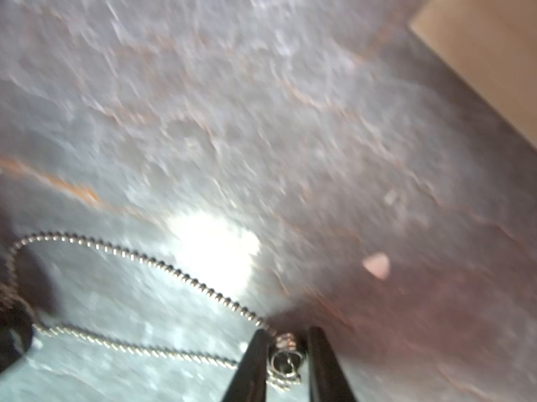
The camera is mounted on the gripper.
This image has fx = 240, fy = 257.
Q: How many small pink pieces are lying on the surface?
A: One pink piece
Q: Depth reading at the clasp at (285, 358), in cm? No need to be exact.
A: Estimated at 10 cm.
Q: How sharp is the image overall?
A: Somewhat blurry
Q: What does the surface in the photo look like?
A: It is a glossy, grey, marble-like surface with white and rust-coloured veins.
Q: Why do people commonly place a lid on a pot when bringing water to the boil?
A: A lid retains heat, so the water boils more quickly.
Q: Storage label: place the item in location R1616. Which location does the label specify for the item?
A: The label specifies location R1616.
